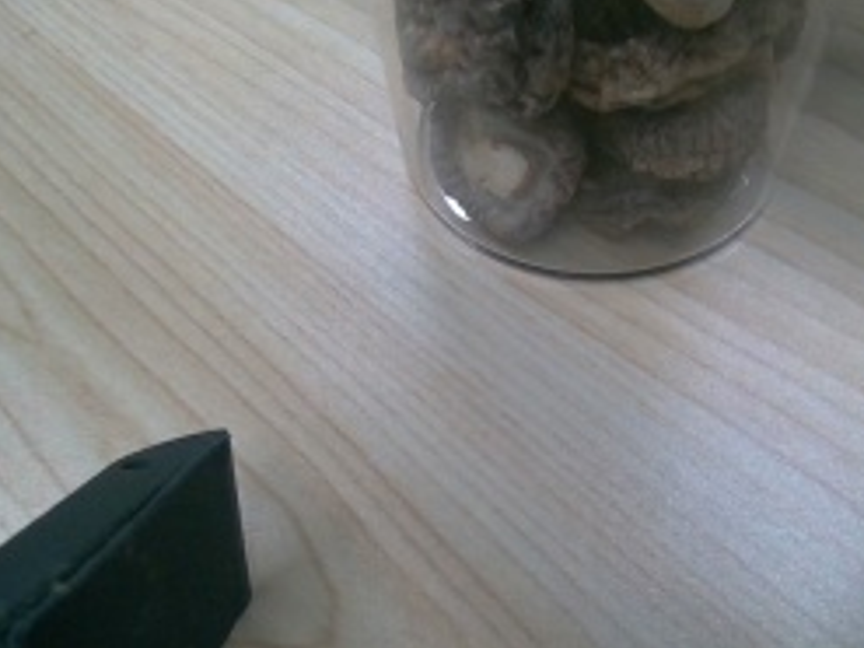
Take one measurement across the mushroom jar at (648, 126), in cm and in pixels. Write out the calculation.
True size: about 5.5 cm
Edge pixels: (400, 126), (785, 126)
Size in pixels = 785 - 400 = 385 px
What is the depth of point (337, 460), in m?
0.104
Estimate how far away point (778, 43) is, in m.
0.092
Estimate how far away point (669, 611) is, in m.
0.095
